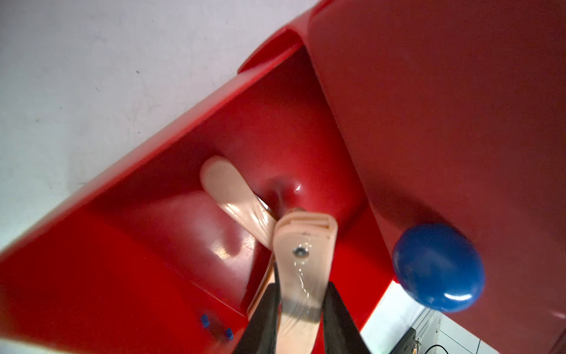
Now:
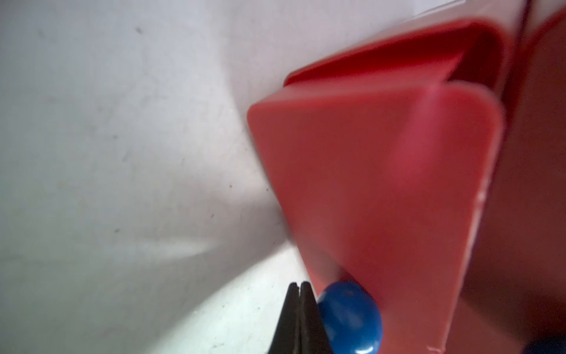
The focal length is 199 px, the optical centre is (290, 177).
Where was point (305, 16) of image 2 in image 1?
[247, 16]
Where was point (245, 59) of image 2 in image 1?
[203, 65]
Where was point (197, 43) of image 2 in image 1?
[168, 66]
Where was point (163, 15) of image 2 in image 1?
[145, 57]
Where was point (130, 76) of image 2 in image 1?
[136, 96]
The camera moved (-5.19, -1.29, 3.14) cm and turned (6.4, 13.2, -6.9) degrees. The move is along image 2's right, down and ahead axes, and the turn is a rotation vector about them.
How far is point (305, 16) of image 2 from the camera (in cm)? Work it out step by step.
Same point in image 1: (247, 16)
Lens distortion: small, but non-square pixels can throw off triangulation
Depth ≈ 9.4 cm
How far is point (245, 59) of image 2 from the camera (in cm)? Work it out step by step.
Same point in image 1: (203, 65)
Lens distortion: small, but non-square pixels can throw off triangulation
Depth ≈ 7.6 cm
